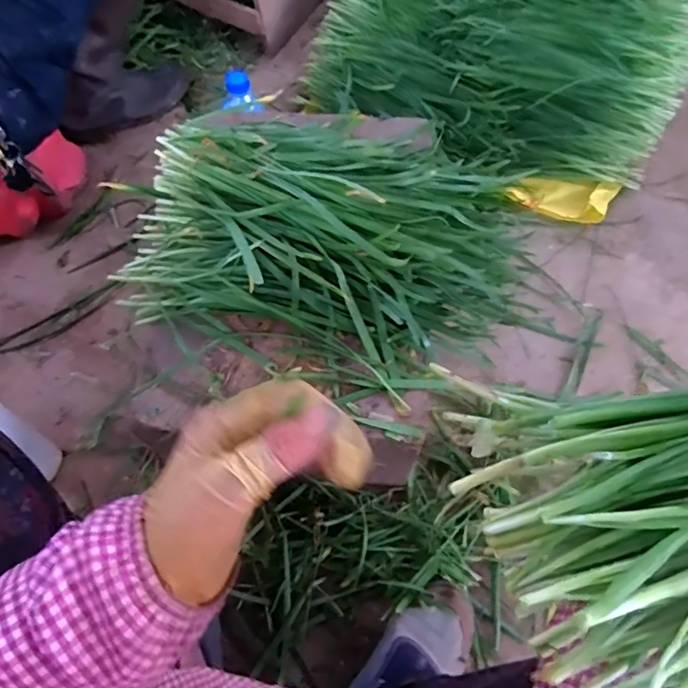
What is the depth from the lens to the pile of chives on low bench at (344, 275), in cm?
55.9
